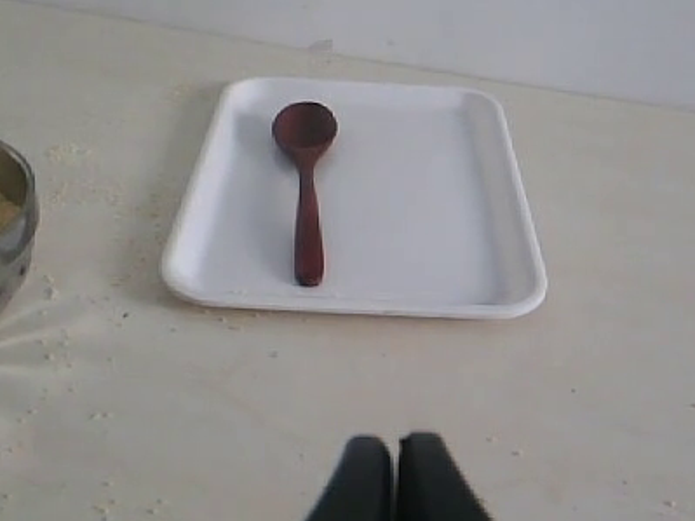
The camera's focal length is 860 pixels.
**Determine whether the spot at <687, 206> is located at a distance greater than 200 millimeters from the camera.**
yes

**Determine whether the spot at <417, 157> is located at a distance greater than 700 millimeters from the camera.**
no

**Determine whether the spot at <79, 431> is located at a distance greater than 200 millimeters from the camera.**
yes

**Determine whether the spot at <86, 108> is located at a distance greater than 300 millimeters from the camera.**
yes

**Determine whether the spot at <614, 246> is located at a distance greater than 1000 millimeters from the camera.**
no

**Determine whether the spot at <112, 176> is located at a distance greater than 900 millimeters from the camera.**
no

